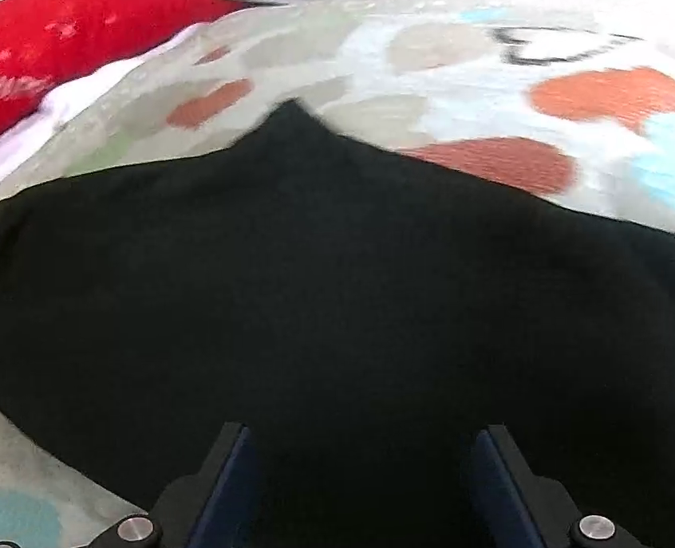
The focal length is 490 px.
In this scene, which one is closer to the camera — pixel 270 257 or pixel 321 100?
pixel 270 257

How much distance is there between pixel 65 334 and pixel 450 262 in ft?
0.59

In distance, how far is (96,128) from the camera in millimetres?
506

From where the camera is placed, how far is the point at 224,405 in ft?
0.54

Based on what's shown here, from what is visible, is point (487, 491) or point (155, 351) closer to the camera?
point (487, 491)

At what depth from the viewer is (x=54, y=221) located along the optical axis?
291mm

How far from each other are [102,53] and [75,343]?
2.445 ft

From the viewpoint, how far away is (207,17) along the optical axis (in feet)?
2.52

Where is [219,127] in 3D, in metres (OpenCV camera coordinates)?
(-0.097, -0.121, 0.384)

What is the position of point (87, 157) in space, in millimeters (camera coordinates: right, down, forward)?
(-254, -121, 444)

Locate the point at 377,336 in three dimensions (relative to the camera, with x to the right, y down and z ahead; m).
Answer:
(0.014, 0.022, 0.171)

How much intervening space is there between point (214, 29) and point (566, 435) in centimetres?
72.4

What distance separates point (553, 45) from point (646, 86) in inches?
4.07

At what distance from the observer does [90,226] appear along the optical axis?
27.4cm

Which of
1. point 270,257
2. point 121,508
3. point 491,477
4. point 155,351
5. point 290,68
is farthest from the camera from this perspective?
point 290,68

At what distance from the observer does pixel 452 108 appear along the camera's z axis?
290 millimetres

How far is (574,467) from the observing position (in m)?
0.12

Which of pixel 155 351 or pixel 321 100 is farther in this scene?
pixel 321 100

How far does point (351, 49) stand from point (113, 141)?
25.1 centimetres

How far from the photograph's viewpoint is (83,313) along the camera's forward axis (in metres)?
0.22

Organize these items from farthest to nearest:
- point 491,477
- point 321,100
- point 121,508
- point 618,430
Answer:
point 321,100 → point 121,508 → point 618,430 → point 491,477

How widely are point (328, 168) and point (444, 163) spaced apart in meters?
0.06

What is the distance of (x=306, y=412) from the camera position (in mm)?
155
